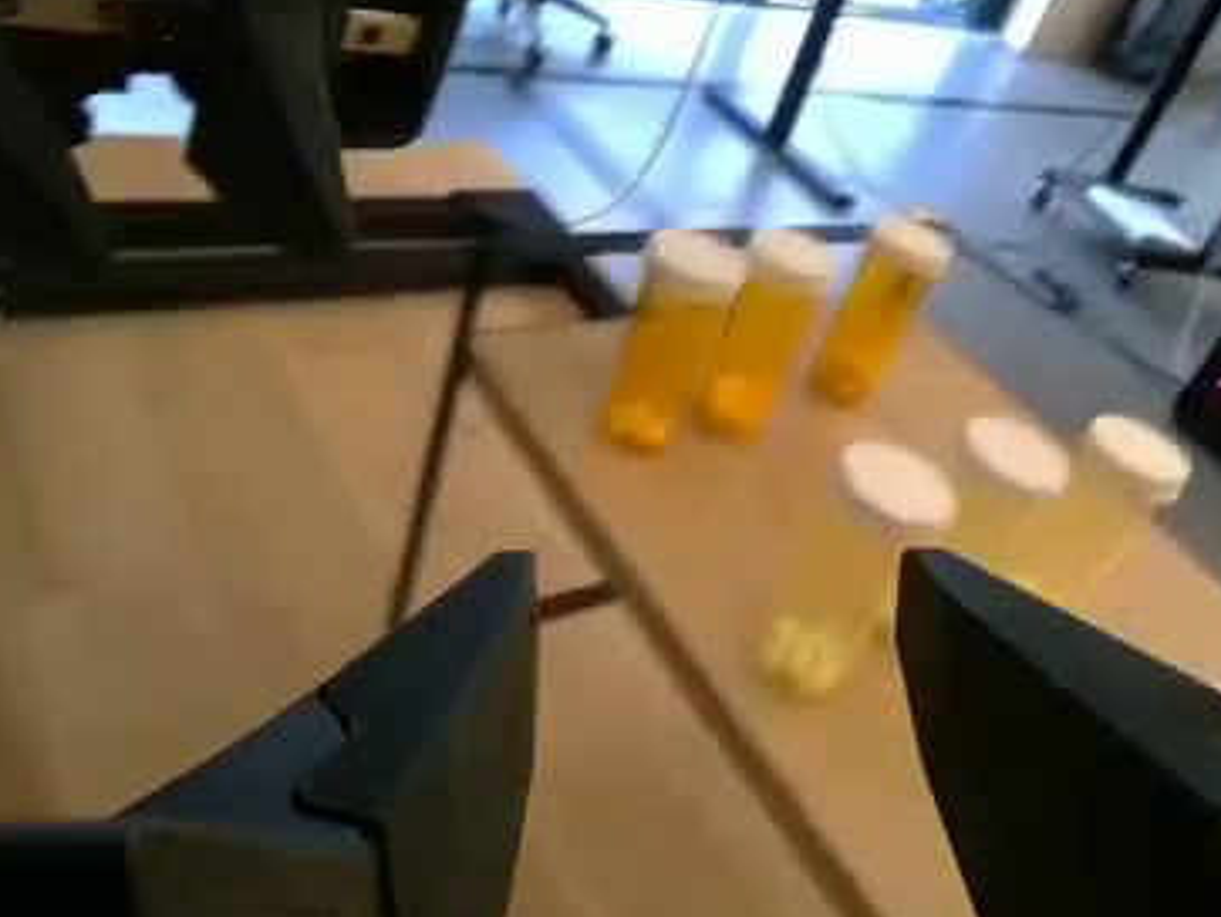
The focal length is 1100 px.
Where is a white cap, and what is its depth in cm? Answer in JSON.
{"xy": [898, 490], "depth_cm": 23.0}
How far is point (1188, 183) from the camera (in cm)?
391.4
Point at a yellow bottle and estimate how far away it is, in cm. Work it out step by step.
Position in the image: (787, 257)
Opposite edges: (735, 436), (798, 234)
Apparent span = sqrt((798 - 735)^2 + (436 - 234)^2) = 212 px
Physical span ≈ 6.4 cm
Depth = focal length * physical span / apparent span = 1100 * 6.4 / 212 = 33.2 cm
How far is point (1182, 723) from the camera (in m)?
0.070
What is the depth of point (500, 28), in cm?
355.1
